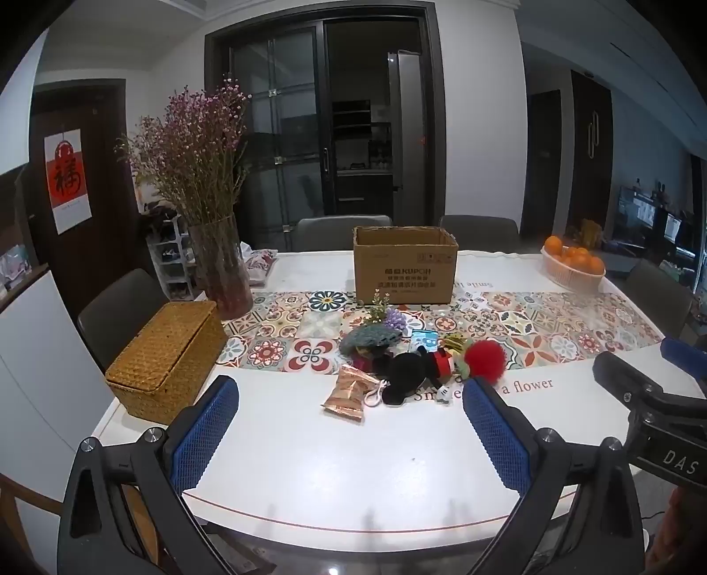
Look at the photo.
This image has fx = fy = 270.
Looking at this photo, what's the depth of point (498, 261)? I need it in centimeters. 84.3 cm
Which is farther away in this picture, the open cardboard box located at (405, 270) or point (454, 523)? the open cardboard box located at (405, 270)
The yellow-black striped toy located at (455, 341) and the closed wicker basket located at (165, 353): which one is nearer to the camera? the closed wicker basket
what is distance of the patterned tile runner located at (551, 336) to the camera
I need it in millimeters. 495 mm
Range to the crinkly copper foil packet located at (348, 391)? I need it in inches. 15.3 in
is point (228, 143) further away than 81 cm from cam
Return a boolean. false
